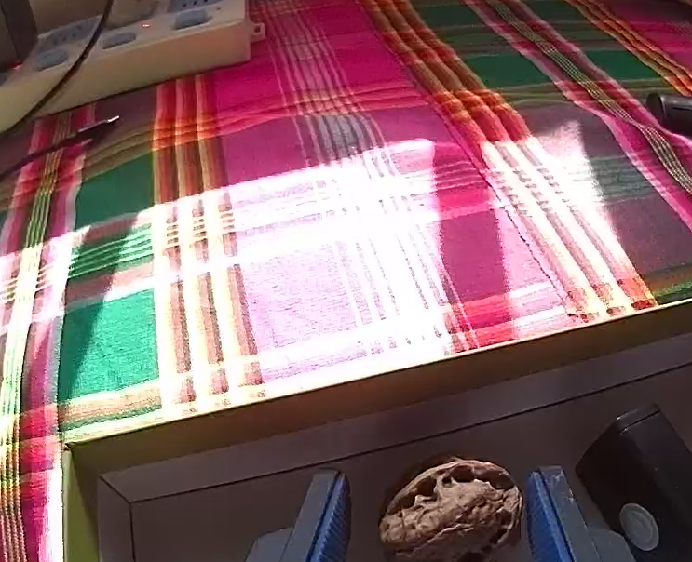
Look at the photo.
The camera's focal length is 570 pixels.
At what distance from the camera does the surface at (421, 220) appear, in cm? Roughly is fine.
About 20 centimeters.
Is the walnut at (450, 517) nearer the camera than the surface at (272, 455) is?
Yes.
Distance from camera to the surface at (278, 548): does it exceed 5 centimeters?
Yes.
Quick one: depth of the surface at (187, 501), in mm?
About 137 millimeters.
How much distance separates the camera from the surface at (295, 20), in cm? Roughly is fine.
About 33 centimeters.
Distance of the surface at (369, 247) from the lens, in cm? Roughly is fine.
About 19 centimeters.
